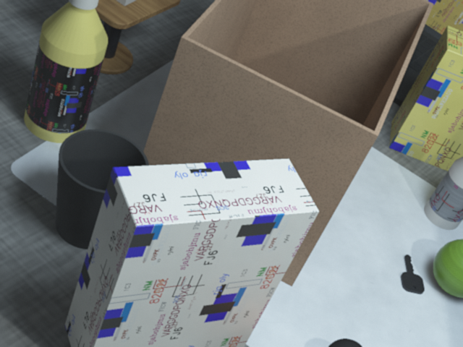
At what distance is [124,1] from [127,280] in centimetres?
44.4

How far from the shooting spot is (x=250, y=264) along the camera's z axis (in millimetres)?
701

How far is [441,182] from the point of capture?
1.035m

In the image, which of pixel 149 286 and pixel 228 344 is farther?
pixel 228 344

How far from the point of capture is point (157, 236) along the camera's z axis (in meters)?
0.624

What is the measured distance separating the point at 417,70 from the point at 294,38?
0.296 m

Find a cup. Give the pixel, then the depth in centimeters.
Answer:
(93,170), 86.2 centimeters

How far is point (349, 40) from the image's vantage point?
3.431 ft

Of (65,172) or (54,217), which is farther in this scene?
(54,217)

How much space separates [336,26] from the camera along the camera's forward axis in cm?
104.1

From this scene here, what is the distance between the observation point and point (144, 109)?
1035mm

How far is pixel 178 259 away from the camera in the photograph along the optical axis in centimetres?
65.6

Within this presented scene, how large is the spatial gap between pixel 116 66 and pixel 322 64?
0.261m

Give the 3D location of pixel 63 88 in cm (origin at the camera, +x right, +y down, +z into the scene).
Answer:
(-17.8, -9.0, 89.3)

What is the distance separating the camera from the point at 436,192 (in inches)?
41.00

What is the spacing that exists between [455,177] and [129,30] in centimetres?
47.3

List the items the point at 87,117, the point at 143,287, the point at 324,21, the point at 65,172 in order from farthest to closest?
the point at 324,21 > the point at 87,117 > the point at 65,172 > the point at 143,287

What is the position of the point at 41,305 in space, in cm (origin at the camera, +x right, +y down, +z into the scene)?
(-17.6, 12.3, 78.5)
